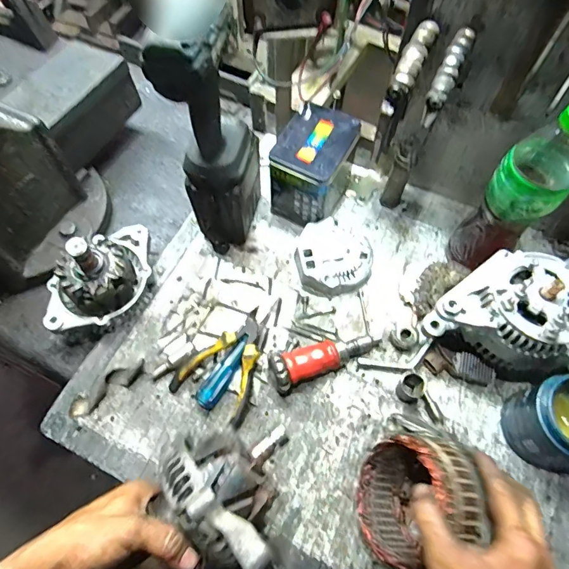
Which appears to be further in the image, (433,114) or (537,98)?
(537,98)

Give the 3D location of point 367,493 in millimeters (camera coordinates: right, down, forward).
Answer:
(86, 217, 432)

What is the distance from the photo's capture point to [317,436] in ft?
1.704

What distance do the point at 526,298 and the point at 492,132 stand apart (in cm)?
23.7

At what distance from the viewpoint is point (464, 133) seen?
22.78 inches

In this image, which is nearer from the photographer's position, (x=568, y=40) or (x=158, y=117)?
(x=568, y=40)

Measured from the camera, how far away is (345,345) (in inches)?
21.29

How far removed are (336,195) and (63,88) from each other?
17.28 inches

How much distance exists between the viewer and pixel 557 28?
0.404 meters

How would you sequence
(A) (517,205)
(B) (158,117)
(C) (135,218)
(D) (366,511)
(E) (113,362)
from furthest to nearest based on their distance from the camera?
(B) (158,117) > (C) (135,218) > (E) (113,362) > (A) (517,205) > (D) (366,511)

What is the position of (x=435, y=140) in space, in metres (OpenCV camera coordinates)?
(0.222, -0.212, 0.611)

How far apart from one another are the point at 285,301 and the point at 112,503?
32.0 cm

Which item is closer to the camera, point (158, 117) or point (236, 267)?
point (236, 267)

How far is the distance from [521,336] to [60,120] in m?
0.666

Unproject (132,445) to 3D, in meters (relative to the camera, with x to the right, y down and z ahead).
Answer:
(-0.187, 0.197, 0.511)

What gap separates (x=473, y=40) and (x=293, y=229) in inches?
13.07

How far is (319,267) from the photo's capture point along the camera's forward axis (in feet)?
1.924

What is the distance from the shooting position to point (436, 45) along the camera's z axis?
491 mm

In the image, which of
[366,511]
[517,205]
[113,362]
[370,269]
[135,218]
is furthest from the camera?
[135,218]

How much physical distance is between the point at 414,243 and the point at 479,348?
0.201 m

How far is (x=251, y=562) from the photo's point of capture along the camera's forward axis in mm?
334

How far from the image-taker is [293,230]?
658 millimetres

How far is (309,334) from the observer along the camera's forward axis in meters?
0.576
